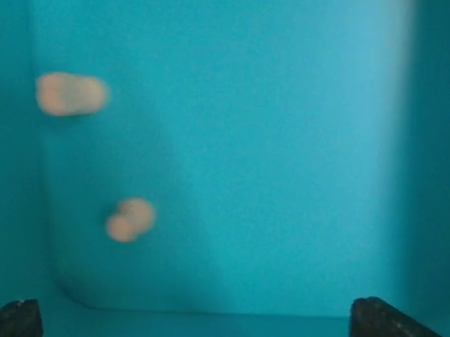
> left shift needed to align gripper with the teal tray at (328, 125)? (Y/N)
N
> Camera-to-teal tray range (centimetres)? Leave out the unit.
17
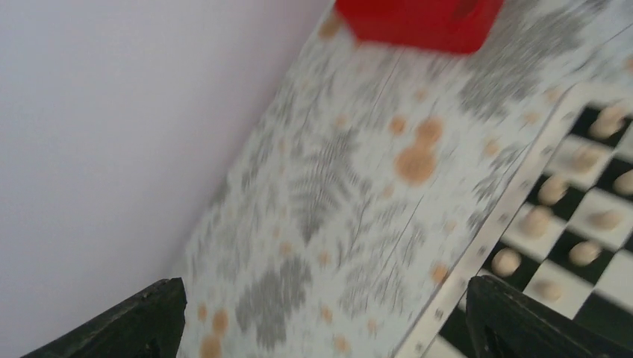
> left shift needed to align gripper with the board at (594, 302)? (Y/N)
N
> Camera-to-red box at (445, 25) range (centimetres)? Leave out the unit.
34
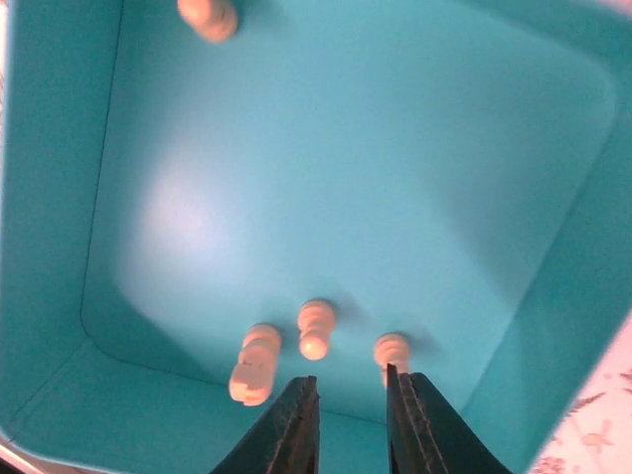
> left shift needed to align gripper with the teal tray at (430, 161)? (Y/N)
N
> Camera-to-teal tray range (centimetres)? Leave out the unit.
17
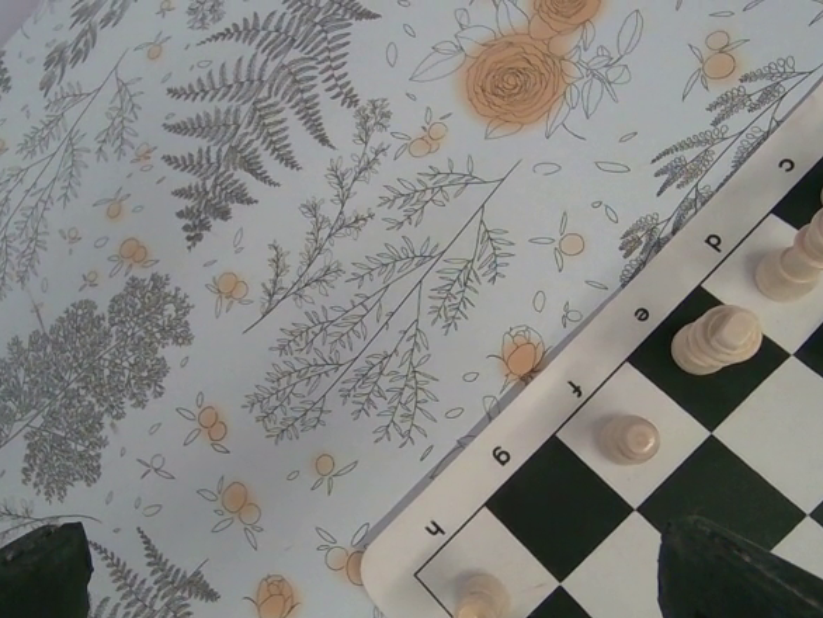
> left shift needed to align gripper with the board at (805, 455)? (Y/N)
N
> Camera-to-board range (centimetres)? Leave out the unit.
20
